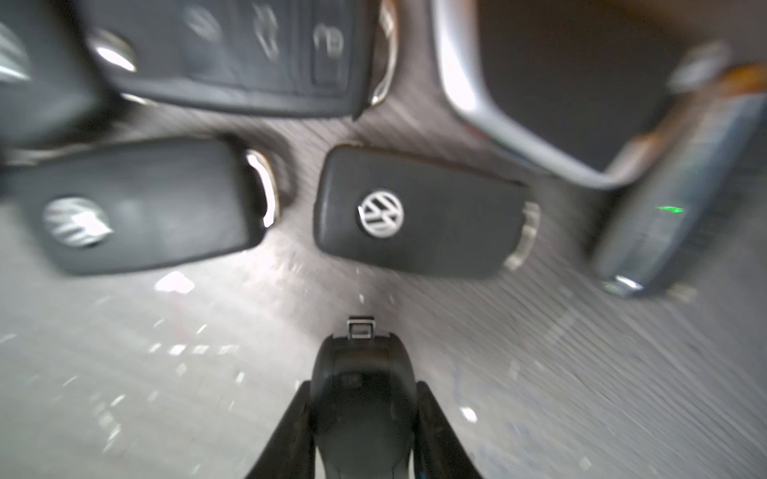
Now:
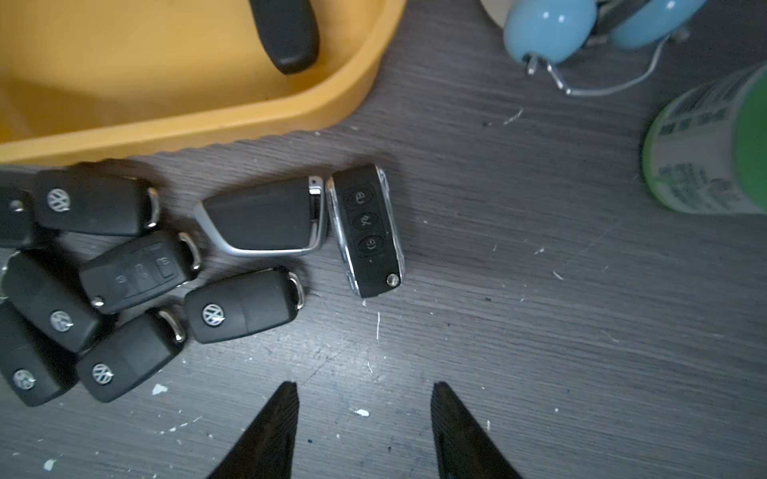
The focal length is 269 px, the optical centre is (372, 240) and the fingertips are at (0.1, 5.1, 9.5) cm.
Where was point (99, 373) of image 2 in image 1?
[67, 217]
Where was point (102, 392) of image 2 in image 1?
[69, 256]
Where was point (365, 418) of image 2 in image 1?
[470, 422]
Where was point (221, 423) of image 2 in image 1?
[266, 364]
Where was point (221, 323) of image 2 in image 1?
[390, 237]
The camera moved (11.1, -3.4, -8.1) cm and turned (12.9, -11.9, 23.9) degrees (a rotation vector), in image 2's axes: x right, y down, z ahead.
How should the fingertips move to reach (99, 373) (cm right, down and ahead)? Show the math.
Match in image 1: (67, 217)
Lens distortion: small
Corrected for the turn = (67, 217) rotated by (-12.9, 11.9, -23.9) degrees = (184, 375)
Parallax in x = 184 − 99 = 85 px
Pixels from centre = 184 − 372 = -188 px
Depth = (focal length × move right − pixels from centre × move ahead) ÷ parallax = (269 × 11.1 − (-188) × (-8.1)) ÷ 85 = (2985.9 − 1522.8) ÷ 85 = 1463.1 ÷ 85 = 17.2 cm
Right of the camera ≈ -17.6 cm
Down from the camera ≈ 8.0 cm
Offset = (right, down, depth) − fingertips = (-17.6, 8.0, 17.2) − (0.1, 5.1, 9.5) = (-17.7, 2.9, 7.7) cm
Would the fingertips close on that exact spot? no
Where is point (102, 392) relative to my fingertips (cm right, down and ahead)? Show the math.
Match in image 1: (69, 256)
Lens distortion: small
Corrected for the turn = (69, 256) rotated by (-12.9, 11.9, -23.9) degrees = (193, 410)
Parallax in x = 193 − 102 = 91 px
Pixels from centre = 193 − 372 = -179 px
Depth = (focal length × move right − pixels from centre × move ahead) ÷ parallax = (269 × 11.1 − (-179) × (-8.1)) ÷ 91 = (2985.9 − 1449.9) ÷ 91 = 1536 ÷ 91 = 16.9 cm
Right of the camera ≈ -17.1 cm
Down from the camera ≈ 9.0 cm
Offset = (right, down, depth) − fingertips = (-17.1, 9.0, 16.9) − (0.1, 5.1, 9.5) = (-17.2, 3.9, 7.4) cm
Would the fingertips close on that exact spot? no
